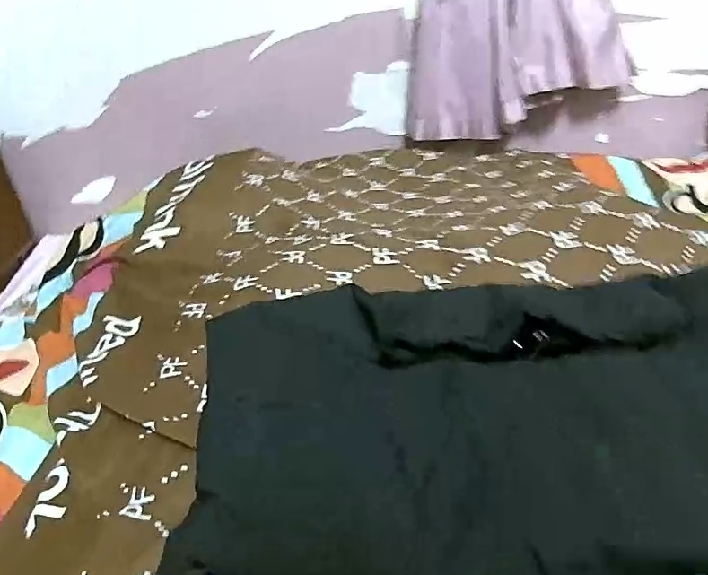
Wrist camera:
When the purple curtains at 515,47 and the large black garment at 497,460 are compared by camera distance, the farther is the purple curtains.
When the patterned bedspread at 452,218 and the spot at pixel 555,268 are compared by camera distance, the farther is the patterned bedspread at 452,218.
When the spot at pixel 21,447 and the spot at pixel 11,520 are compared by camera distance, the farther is the spot at pixel 21,447.
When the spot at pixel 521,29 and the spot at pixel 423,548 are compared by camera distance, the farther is the spot at pixel 521,29.
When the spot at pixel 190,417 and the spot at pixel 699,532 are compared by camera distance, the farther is the spot at pixel 190,417.
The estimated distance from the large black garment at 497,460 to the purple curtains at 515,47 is 993 mm.
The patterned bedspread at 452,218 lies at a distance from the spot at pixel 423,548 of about 577 mm.
